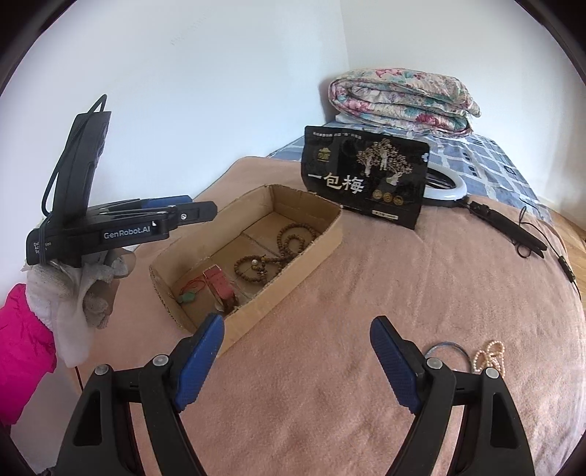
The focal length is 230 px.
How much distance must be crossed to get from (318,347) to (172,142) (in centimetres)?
53.3

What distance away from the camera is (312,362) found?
0.23 metres

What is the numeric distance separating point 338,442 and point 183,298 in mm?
275

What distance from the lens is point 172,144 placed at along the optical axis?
0.44m

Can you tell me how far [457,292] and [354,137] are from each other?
0.30 m

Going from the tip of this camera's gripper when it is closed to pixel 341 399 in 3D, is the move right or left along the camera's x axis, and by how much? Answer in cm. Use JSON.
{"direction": "right", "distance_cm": 4.7}

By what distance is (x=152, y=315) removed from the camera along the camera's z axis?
0.29 metres

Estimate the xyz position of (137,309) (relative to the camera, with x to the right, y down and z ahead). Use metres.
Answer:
(-0.263, 0.094, 0.305)

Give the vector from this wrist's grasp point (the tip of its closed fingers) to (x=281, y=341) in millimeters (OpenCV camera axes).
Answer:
(-16, 65, 119)

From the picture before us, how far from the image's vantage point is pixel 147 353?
0.25m

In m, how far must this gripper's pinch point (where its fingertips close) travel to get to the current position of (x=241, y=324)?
0.13

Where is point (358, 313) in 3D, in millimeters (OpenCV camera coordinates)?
(78, 72, 260)

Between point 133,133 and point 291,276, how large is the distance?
0.46m

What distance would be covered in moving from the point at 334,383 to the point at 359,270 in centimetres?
15.9

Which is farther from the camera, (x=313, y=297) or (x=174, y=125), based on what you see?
(x=174, y=125)

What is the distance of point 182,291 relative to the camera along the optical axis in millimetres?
310

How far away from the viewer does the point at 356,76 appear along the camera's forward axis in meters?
0.77

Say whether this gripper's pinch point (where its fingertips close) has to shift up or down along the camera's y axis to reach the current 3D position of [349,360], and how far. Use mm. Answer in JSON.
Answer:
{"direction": "down", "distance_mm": 78}

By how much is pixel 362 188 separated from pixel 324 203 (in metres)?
0.09

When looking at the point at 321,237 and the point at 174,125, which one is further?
the point at 174,125

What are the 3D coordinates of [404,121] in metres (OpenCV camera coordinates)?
(0.521, -0.631, 0.840)

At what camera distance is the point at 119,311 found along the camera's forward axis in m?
0.30

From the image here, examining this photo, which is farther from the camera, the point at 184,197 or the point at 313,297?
the point at 313,297

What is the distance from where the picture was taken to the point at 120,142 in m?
0.32

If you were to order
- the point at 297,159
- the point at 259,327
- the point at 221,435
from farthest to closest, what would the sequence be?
the point at 297,159
the point at 259,327
the point at 221,435

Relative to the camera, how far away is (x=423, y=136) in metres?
0.79

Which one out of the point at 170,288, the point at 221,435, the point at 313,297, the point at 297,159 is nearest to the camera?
the point at 221,435
